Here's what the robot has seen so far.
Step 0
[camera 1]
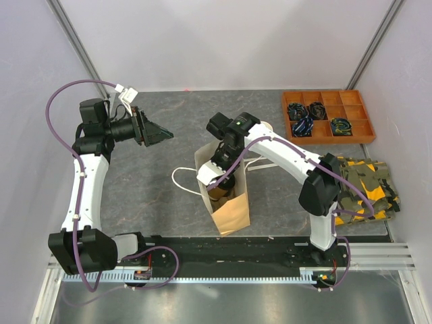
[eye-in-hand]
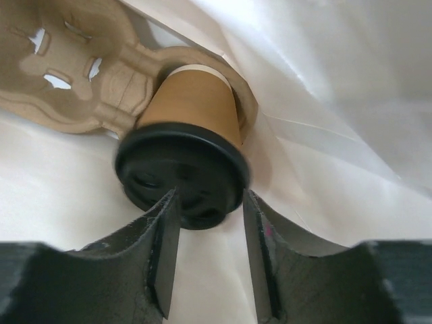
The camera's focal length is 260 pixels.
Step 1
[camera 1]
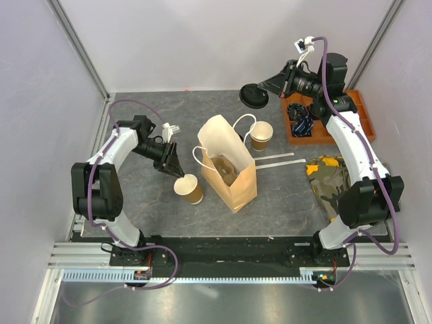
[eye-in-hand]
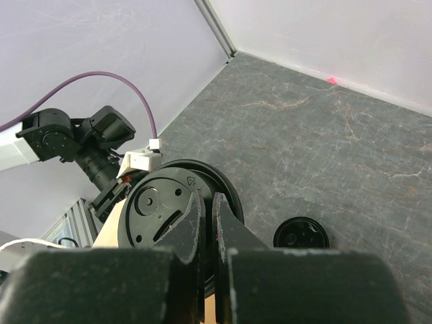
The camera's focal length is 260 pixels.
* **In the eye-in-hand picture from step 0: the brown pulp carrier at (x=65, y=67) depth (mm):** 231
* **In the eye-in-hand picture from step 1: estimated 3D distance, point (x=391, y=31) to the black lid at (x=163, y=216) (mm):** 461
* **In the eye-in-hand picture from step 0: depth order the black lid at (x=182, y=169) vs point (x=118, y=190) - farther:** point (x=118, y=190)
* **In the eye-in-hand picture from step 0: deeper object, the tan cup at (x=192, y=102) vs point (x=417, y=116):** point (x=417, y=116)
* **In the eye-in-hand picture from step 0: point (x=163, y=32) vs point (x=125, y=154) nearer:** point (x=125, y=154)
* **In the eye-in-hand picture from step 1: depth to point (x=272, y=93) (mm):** 688
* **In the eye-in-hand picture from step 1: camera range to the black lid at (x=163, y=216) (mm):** 169
